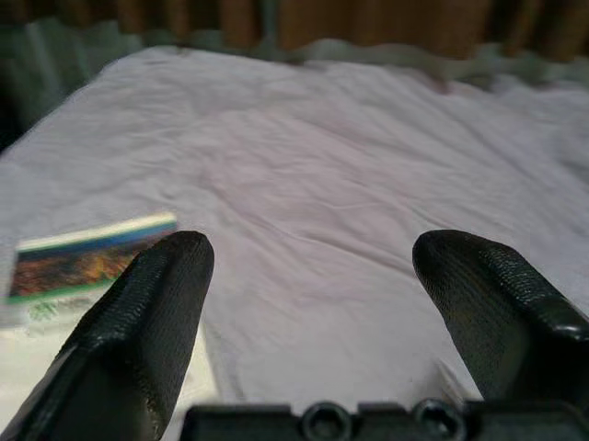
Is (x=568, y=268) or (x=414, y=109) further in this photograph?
(x=414, y=109)

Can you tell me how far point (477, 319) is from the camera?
0.07m

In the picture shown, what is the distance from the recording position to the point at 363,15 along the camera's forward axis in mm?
922

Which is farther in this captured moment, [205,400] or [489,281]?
[205,400]

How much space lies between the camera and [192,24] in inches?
37.51

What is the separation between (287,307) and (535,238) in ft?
1.29

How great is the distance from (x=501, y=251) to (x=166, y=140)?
712 millimetres

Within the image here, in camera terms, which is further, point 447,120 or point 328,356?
point 447,120

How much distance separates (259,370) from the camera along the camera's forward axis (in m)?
0.38

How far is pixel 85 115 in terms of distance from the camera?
2.607ft

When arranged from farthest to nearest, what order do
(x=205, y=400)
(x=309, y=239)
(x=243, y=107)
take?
1. (x=243, y=107)
2. (x=309, y=239)
3. (x=205, y=400)

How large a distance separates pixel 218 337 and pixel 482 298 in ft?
1.22

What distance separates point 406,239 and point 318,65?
0.64 metres

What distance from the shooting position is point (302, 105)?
0.84 metres

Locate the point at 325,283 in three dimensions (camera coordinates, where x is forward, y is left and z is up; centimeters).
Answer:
(47.4, -3.9, -8.2)

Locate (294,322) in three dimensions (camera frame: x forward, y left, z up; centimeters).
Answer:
(42.7, -0.1, -11.9)

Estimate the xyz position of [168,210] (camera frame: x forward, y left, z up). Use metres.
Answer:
(0.553, 0.185, 0.011)

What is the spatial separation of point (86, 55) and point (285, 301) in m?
1.05

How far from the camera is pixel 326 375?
1.259 feet

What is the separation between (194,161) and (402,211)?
1.196 feet

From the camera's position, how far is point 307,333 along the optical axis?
16.45 inches

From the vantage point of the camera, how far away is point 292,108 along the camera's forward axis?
0.83 meters

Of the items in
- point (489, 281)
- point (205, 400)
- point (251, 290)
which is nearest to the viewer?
point (489, 281)
